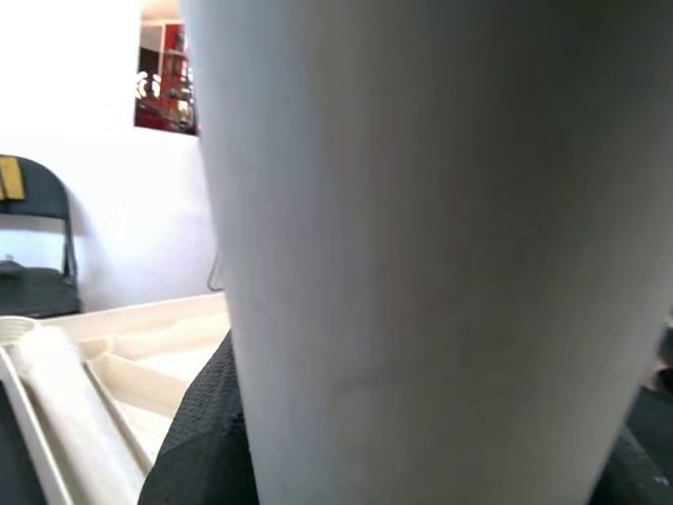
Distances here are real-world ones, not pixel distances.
How far from point 358,116 is point 239,439? No need to be exact. Write numbers in words.
Fifty-one millimetres
Depth estimate for point 188,425, please. No need to be exact. Write numbers in words.
Sixty-five millimetres
Give me the range from the camera to point 239,439. No need to be exact. Write numbers in words.
Sixty-five millimetres
Point 362,110 is how far from point 608,280? No need to be exact. Write numbers in words.
Thirty-five millimetres
Range to point 358,116? No need to be exact. Write numbers in words.
Forty-three millimetres
dist point 188,425 to point 159,460? No need to be exact. Write numbers in words.
Six millimetres
What is the depth value of point 608,280? No need to be exact. Write numbers in words.
Fifty millimetres
